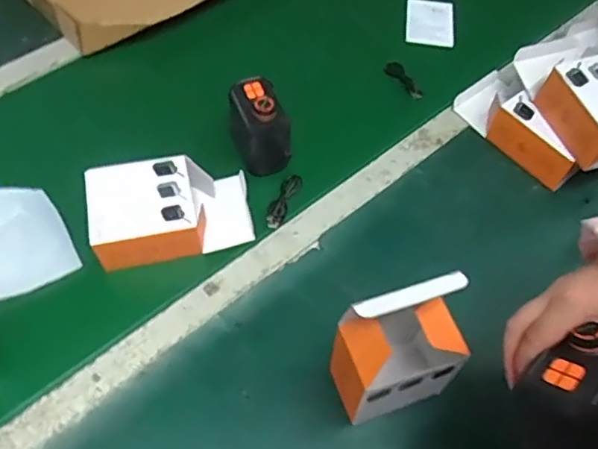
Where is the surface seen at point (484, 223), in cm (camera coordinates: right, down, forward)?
(22.3, -0.1, 70.0)

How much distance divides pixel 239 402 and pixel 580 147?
461 mm

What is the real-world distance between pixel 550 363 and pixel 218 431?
1.027ft

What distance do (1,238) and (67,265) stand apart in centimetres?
7.4

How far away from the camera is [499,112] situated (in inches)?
28.42

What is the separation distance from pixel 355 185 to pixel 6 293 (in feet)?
1.346

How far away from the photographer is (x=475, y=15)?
141.7 cm

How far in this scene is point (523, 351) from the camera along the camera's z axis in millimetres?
408

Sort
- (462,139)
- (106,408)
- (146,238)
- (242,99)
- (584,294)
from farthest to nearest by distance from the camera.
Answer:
(462,139)
(242,99)
(146,238)
(106,408)
(584,294)

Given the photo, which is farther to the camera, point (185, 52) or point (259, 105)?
point (185, 52)

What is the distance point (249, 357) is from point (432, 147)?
1.184ft

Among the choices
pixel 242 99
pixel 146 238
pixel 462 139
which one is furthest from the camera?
pixel 462 139

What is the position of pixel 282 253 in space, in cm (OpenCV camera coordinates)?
(-1.8, 3.4, 66.4)

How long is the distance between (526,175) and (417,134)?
0.148m

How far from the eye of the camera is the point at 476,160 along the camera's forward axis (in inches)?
28.92

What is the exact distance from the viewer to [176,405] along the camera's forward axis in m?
0.557

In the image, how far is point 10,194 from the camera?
0.639 meters

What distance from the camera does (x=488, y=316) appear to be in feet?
2.078

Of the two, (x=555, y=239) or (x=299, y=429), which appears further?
(x=555, y=239)

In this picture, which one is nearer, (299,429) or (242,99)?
(299,429)

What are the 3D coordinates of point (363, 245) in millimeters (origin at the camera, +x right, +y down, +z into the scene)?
(74, 24, 666)

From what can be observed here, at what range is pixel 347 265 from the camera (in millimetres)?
655

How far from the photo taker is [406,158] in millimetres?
741
